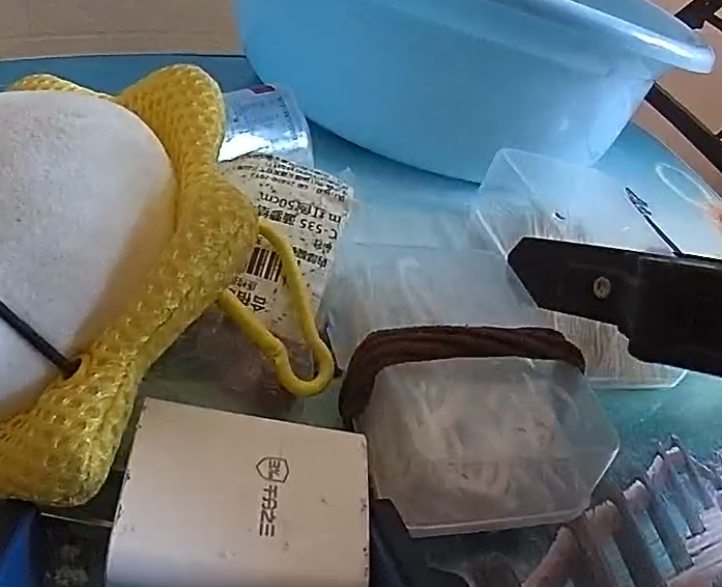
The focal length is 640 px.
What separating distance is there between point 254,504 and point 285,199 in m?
0.08

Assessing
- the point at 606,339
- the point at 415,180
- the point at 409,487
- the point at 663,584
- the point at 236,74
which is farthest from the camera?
the point at 236,74

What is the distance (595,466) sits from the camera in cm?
13.2

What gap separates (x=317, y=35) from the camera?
22.4 centimetres

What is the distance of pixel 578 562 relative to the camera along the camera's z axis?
0.14 metres

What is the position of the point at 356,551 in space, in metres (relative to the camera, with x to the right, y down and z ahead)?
(0.001, 0.043, 0.102)

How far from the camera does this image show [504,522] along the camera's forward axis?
12.8 cm

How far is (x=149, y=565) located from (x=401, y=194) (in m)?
0.18

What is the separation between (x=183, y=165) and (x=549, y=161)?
0.584 feet

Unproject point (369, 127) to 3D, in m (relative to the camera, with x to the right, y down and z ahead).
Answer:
(0.005, -0.065, 0.245)

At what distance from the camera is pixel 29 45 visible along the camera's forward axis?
26.83 inches

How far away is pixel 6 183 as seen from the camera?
0.10 metres

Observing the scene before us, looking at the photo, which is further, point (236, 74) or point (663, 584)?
point (236, 74)

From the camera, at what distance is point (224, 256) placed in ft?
0.35

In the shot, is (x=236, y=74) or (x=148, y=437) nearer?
(x=148, y=437)

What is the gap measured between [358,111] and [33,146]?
15.8 cm

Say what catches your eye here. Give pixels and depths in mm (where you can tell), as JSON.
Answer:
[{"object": "yellow net", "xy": [190, 259]}, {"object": "white charger", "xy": [242, 531], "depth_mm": 99}, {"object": "brown band", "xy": [466, 345]}]

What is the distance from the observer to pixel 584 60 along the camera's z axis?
0.20m
